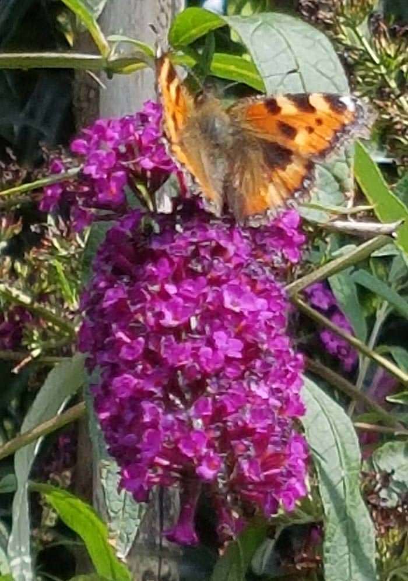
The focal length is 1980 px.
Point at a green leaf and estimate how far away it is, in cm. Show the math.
Location: (339, 489)
Edge pixels: (311, 380), (357, 580)
Apparent size = sqrt((357 - 311)^2 + (580 - 380)^2) = 205 px
Actual size: about 5.0 cm
Distance from the camera = focal length * actual size / apparent size = 1980 * 5.0 / 205 = 48.3 cm
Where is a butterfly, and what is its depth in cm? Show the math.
Location: (254, 143)
Edge pixels: (166, 138), (362, 133)
Apparent size = sqrt((362 - 166)^2 + (138 - 133)^2) = 196 px
Actual size: about 4.6 cm
Distance from the camera = focal length * actual size / apparent size = 1980 * 4.6 / 196 = 46.5 cm
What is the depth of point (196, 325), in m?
0.44
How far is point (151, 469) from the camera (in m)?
0.44
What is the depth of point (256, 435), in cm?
44.1
